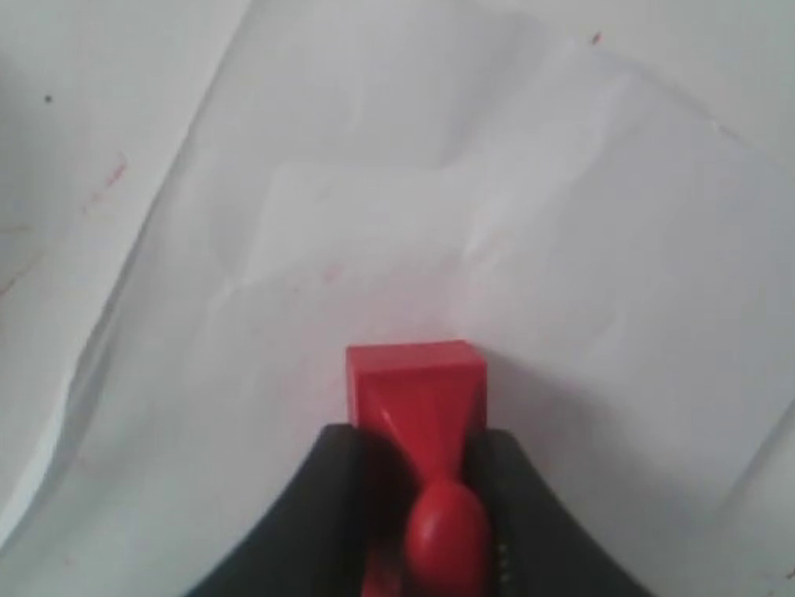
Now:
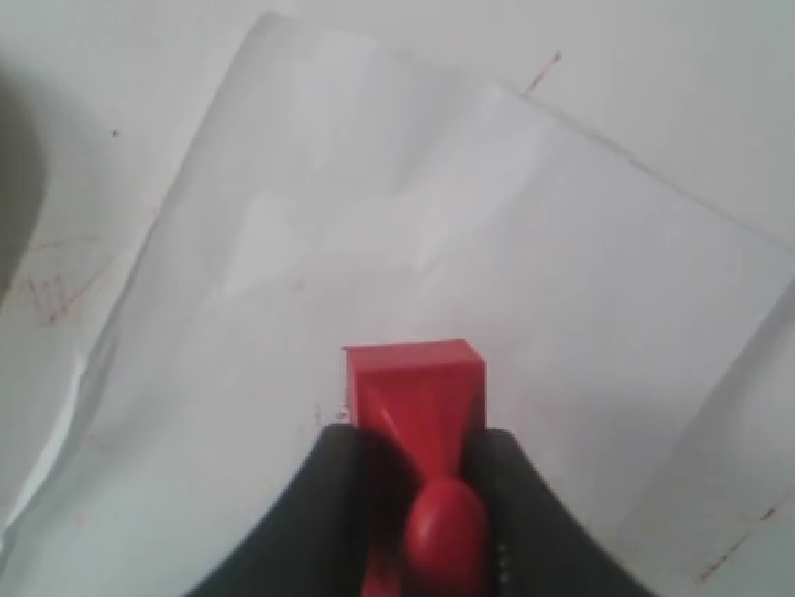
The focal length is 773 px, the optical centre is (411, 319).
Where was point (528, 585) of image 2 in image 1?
on the gripper
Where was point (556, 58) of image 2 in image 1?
out of view
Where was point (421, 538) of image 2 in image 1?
moved
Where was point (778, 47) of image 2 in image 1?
out of view
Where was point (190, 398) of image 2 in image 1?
[159, 426]
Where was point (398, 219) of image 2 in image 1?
[439, 192]
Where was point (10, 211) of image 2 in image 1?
out of view
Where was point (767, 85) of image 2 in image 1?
out of view
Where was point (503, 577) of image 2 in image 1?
on the gripper
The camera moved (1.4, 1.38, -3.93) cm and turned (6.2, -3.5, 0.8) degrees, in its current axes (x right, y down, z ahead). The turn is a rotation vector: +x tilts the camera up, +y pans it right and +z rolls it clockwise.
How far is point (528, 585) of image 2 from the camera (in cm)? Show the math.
Same point in image 1: it moves with the camera, so can't triangulate
Depth ~ 8.2 cm
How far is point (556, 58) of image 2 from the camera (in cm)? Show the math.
Same point in image 1: out of view, so can't triangulate
Depth ~ 15.7 cm
